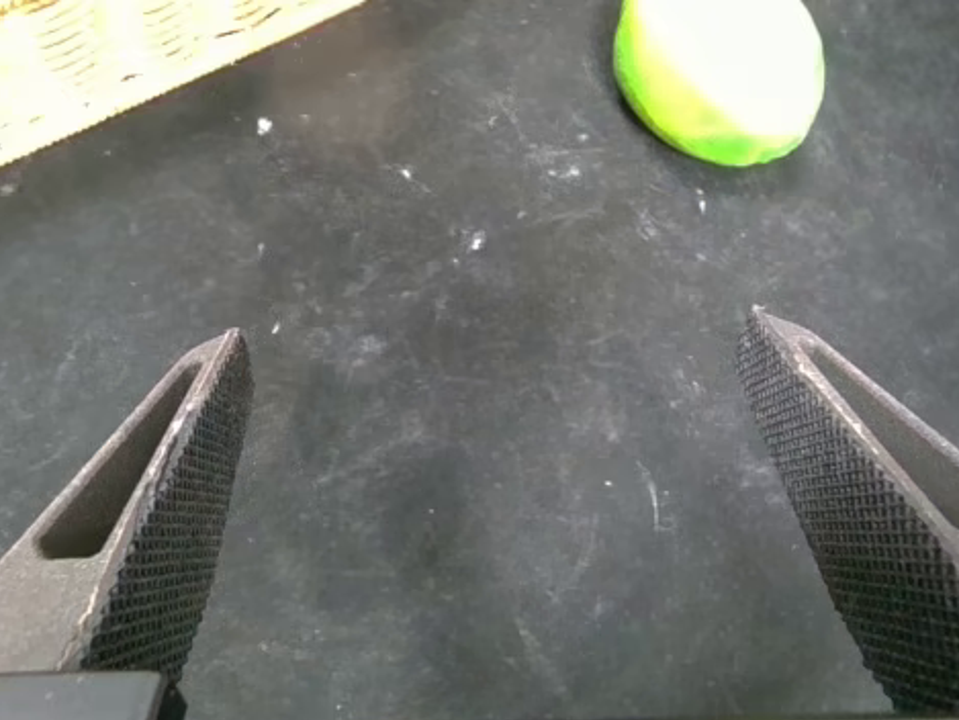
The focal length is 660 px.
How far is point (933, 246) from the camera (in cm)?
28.7
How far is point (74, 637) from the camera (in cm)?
6.7
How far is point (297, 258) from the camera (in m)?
0.240
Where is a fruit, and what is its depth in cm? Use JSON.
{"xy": [720, 76], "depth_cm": 23.1}
